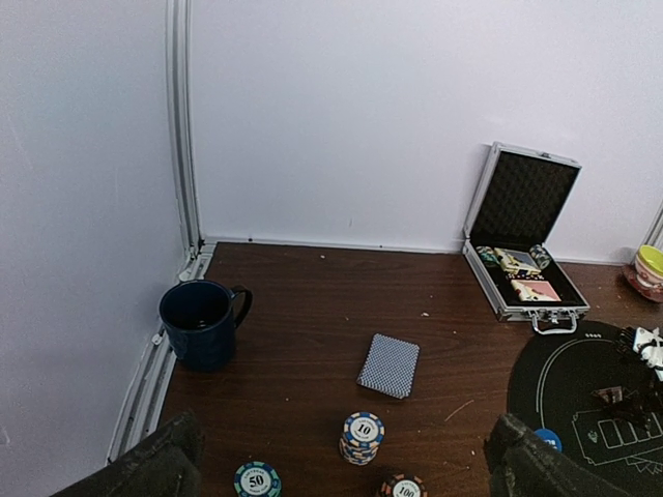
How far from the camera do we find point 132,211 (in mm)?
416

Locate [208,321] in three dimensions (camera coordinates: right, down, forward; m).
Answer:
(-0.176, 0.083, 0.439)

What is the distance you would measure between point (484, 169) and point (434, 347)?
0.34 metres

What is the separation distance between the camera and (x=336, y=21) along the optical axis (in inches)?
18.09

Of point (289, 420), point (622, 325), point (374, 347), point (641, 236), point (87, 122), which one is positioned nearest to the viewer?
point (87, 122)

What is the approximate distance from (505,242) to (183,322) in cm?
62.5

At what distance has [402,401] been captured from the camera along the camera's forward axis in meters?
0.40

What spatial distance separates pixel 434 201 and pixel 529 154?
20.7 cm

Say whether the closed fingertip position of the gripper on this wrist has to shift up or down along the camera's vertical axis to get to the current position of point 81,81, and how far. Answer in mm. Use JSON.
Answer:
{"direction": "up", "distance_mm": 232}

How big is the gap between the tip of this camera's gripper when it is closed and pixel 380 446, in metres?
0.31

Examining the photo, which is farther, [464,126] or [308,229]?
[308,229]

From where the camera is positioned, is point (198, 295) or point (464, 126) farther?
point (464, 126)

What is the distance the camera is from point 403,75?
515mm

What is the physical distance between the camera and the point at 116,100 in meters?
0.33

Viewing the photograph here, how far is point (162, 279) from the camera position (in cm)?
53.5

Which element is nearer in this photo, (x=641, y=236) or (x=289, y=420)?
(x=289, y=420)

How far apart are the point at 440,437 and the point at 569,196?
21.82 inches

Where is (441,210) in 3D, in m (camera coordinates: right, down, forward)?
(0.201, -0.096, 0.668)

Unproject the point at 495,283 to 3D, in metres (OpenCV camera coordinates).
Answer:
(0.282, 0.044, 0.591)

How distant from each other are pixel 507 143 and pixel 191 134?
58.0 cm

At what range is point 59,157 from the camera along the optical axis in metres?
0.25

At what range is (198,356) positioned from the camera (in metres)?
0.38

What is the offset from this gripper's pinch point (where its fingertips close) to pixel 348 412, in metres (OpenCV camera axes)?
(0.009, 0.128, 0.292)

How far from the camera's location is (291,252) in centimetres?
63.7

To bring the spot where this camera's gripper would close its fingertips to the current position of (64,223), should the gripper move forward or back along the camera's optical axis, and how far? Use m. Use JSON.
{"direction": "forward", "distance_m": 0.175}

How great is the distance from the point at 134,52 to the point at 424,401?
0.58 metres

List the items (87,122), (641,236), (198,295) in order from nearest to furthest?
(87,122) → (198,295) → (641,236)
